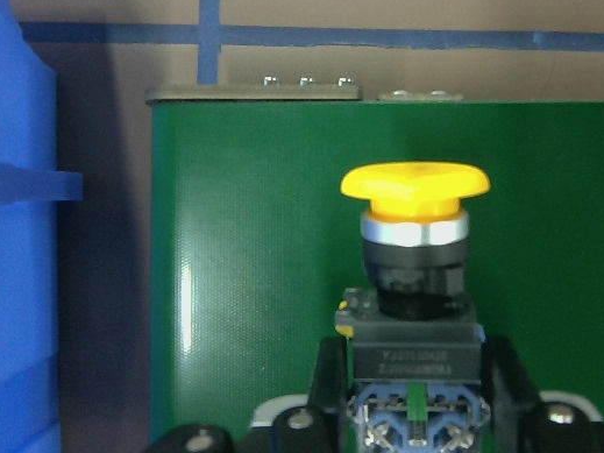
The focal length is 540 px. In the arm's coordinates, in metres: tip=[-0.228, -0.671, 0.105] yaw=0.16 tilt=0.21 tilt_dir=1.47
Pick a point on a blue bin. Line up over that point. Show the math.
Blue bin: pixel (30, 185)
Where the gripper would land: (412, 369)
Error right in the image ≈ -0.145 m
Error up in the image ≈ 0.062 m
Image right, in the arm's axes = (cos(yaw), sin(yaw)) = (cos(0.16), sin(0.16)) = (0.987, 0.159)
Image up, in the arm's axes = (-sin(yaw), cos(yaw)) = (-0.159, 0.987)
Move = error right × image right + error up × image up = -0.145 × (0.987, 0.159) + 0.062 × (-0.159, 0.987) = (-0.153, 0.038) m
New position = tip + move = (-0.228, -0.671) + (-0.153, 0.038) = (-0.381, -0.633) m
Length of the move = √((-0.153)² + 0.038²) = 0.158 m
Lined up already (within 0.02 m)? 0.158 ≥ 0.02, so no
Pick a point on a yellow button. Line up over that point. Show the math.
Yellow button: pixel (405, 191)
Where the gripper would land: (412, 369)
Error right in the image ≈ -0.003 m
Error up in the image ≈ 0.051 m
Image right, in the arm's axes = (cos(yaw), sin(yaw)) = (cos(0.16), sin(0.16)) = (0.987, 0.159)
Image up, in the arm's axes = (-sin(yaw), cos(yaw)) = (-0.159, 0.987)
Move = error right × image right + error up × image up = -0.003 × (0.987, 0.159) + 0.051 × (-0.159, 0.987) = (-0.011, 0.050) m
New position = tip + move = (-0.228, -0.671) + (-0.011, 0.050) = (-0.239, -0.621) m
Length of the move = √((-0.011)² + 0.050²) = 0.051 m
Lined up already (within 0.02 m)? 0.051 ≥ 0.02, so no
